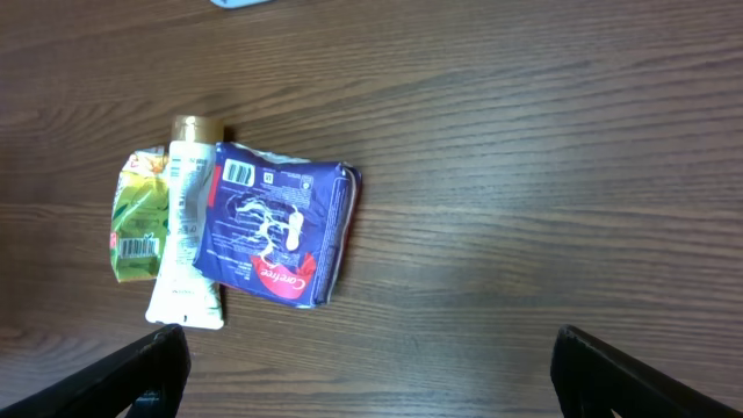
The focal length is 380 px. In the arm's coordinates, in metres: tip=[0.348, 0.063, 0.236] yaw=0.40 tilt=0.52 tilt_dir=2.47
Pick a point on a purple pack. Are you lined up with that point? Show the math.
Purple pack: at (282, 197)
Going straight down, the gripper lands at: (444, 254)
Gap right in the image ≈ -0.129 m
Gap up in the image ≈ 0.049 m
Image right, in the arm's axes = (cos(yaw), sin(yaw)) = (cos(0.40), sin(0.40)) = (0.921, 0.389)
Image up, in the arm's axes = (-sin(yaw), cos(yaw)) = (-0.389, 0.921)
Move = gap right * image right + gap up * image up = -0.129 * (0.921, 0.389) + 0.049 * (-0.389, 0.921) = (-0.138, -0.005) m
Goal = tip + move = (0.348, 0.063) + (-0.138, -0.005) = (0.210, 0.058) m
Length of the move = sqrt((-0.138)^2 + (-0.005)^2) = 0.138 m
Lined up (within 0.02 m)? 0.138 >= 0.02, so no
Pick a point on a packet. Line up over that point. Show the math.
Packet: at (141, 197)
Going straight down, the gripper lands at: (444, 254)
Gap right in the image ≈ -0.287 m
Gap up in the image ≈ 0.051 m
Image right, in the arm's axes = (cos(yaw), sin(yaw)) = (cos(0.40), sin(0.40)) = (0.921, 0.389)
Image up, in the arm's axes = (-sin(yaw), cos(yaw)) = (-0.389, 0.921)
Move = gap right * image right + gap up * image up = -0.287 * (0.921, 0.389) + 0.051 * (-0.389, 0.921) = (-0.284, -0.065) m
Goal = tip + move = (0.348, 0.063) + (-0.284, -0.065) = (0.064, -0.002) m
Length of the move = sqrt((-0.284)^2 + (-0.065)^2) = 0.291 m
Lined up before moving (within 0.02 m)? 0.291 >= 0.02, so no
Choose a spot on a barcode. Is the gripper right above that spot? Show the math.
Barcode: at (135, 247)
Going straight down, the gripper lands at: (444, 254)
Gap right in the image ≈ -0.293 m
Gap up in the image ≈ 0.002 m
Image right, in the arm's axes = (cos(yaw), sin(yaw)) = (cos(0.40), sin(0.40)) = (0.921, 0.389)
Image up, in the arm's axes = (-sin(yaw), cos(yaw)) = (-0.389, 0.921)
Move = gap right * image right + gap up * image up = -0.293 * (0.921, 0.389) + 0.002 * (-0.389, 0.921) = (-0.271, -0.112) m
Goal = tip + move = (0.348, 0.063) + (-0.271, -0.112) = (0.077, -0.049) m
Length of the move = sqrt((-0.271)^2 + (-0.112)^2) = 0.293 m
Lined up (within 0.02 m)? 0.293 >= 0.02, so no
